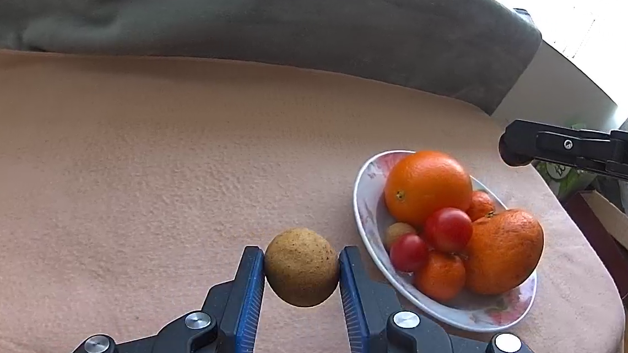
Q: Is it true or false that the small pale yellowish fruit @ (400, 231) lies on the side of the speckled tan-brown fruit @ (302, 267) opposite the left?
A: True
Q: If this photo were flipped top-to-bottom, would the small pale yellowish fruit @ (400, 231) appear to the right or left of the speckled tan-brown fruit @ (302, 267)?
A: Right
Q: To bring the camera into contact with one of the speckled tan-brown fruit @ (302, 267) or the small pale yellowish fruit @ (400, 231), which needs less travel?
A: The speckled tan-brown fruit
